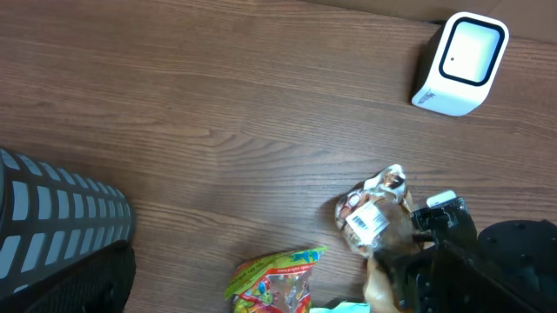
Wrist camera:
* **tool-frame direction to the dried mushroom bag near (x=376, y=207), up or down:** Down.
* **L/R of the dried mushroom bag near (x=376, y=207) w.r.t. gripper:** Right.
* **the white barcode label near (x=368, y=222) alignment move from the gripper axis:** Right by 11.9 centimetres, down by 17.1 centimetres.
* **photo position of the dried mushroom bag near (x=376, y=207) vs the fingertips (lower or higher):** Higher.
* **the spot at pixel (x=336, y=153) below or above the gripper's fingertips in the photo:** Above.
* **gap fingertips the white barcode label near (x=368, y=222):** 31.0 centimetres.
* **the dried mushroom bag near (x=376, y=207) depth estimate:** 38.3 centimetres.
